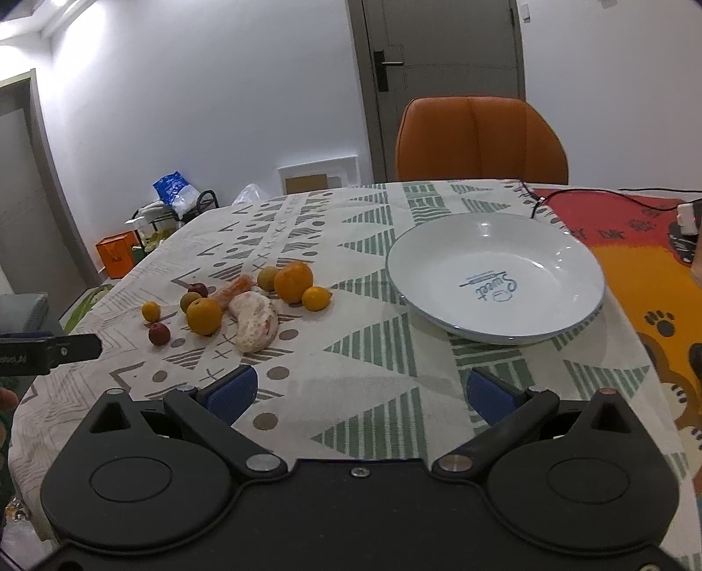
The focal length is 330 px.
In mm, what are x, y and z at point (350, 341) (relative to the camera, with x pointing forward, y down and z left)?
(272, 43, 9)

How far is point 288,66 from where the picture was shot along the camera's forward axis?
1.422m

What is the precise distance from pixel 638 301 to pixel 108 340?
2.002 feet

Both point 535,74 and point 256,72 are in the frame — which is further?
point 256,72

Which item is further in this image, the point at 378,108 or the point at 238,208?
the point at 378,108

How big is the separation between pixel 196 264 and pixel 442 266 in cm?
33.9

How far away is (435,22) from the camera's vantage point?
48.09 inches

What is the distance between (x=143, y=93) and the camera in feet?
4.825

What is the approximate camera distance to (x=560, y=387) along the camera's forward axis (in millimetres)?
197

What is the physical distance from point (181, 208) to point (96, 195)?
42.24 inches

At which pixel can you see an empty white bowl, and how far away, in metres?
(496,277), 0.308 metres

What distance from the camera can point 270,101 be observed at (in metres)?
1.542

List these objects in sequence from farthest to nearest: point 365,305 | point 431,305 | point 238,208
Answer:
point 238,208, point 365,305, point 431,305

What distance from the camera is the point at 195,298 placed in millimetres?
334

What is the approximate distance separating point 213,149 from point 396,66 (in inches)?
45.59

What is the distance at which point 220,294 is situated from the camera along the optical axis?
33.1 cm

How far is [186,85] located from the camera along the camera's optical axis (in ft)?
4.817

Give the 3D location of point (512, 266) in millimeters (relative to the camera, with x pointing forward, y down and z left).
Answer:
(317, -25, -159)
